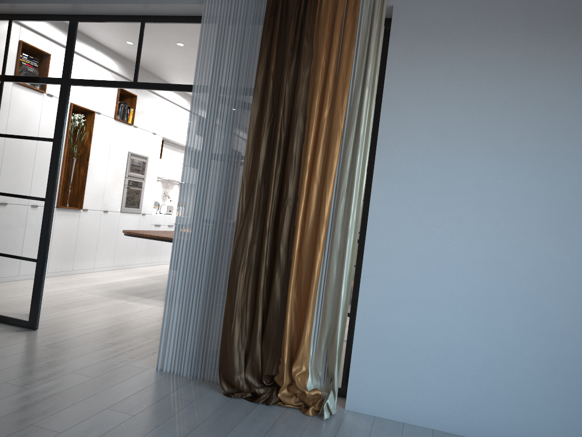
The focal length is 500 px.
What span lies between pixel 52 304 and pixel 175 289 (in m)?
2.37

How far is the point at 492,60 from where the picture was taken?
10.5 ft

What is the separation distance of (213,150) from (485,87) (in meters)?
1.87

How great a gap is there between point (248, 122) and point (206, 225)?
79cm

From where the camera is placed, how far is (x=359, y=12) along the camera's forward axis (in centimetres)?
339

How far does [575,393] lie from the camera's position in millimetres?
2962

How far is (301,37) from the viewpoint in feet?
11.4

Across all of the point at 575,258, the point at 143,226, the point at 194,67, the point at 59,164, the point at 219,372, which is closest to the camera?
the point at 575,258

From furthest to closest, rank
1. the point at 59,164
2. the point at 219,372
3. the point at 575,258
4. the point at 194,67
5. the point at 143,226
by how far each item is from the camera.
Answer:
the point at 143,226, the point at 59,164, the point at 194,67, the point at 219,372, the point at 575,258

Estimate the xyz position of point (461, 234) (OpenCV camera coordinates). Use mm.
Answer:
(1079, 182, 3182)

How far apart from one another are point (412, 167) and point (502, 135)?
22.6 inches

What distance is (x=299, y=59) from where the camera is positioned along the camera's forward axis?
136 inches

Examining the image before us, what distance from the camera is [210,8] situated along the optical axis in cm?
371

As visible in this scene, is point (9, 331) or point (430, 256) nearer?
point (430, 256)

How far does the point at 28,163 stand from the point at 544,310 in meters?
4.16

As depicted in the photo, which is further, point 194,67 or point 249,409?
point 194,67

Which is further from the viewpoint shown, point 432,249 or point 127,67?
point 127,67

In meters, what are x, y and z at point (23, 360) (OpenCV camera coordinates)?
(-1.85, 1.07, 3.48)

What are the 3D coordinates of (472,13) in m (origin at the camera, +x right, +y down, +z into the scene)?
(1.16, -1.23, 3.24)

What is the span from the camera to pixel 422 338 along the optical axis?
321 cm

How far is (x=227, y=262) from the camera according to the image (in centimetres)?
353

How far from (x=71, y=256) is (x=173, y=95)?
359cm

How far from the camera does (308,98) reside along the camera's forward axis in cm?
343
